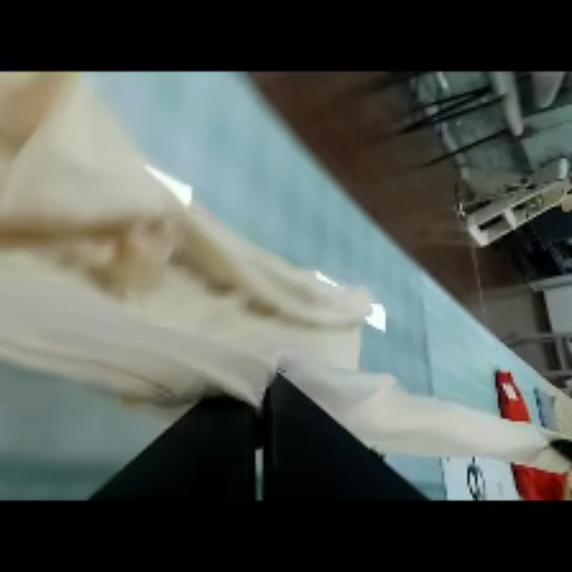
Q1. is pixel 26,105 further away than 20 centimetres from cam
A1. yep

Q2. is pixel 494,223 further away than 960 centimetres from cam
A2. nope

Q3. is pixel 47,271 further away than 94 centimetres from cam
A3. nope

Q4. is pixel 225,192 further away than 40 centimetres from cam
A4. yep

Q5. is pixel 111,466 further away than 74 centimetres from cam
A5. nope

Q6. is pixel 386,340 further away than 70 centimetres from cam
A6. yep

